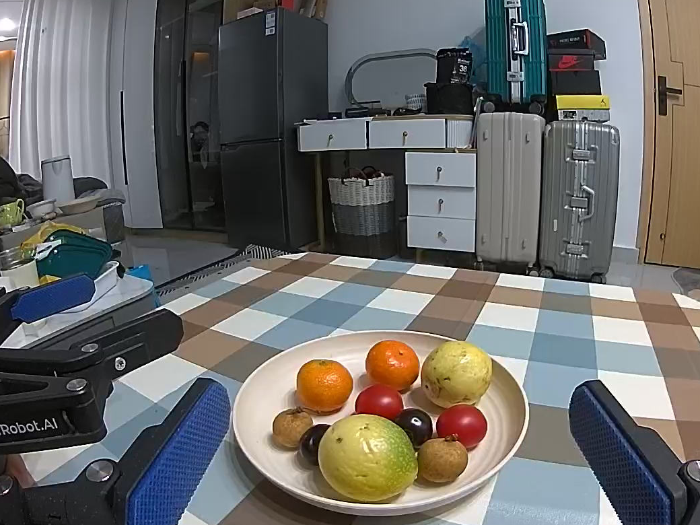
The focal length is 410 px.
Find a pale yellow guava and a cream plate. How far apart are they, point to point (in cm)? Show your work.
Pale yellow guava: pixel (456, 373), depth ≈ 28.4 cm
Cream plate: pixel (505, 396), depth ≈ 29.8 cm
Difference in the image plane ≈ 4.7 cm
Depth difference = 29.8 − 28.4 = 1.4 cm
Total distance = √(difference in the image plane² + depth difference²) = √(4.7² + 1.4²) = 4.9 cm
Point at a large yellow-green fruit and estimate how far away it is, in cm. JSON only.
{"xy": [369, 458], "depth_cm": 20.1}
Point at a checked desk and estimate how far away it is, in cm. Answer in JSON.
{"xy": [583, 322], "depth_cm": 45.8}
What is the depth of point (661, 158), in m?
2.488
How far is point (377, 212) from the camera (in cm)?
256.2
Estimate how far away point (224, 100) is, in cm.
275.5
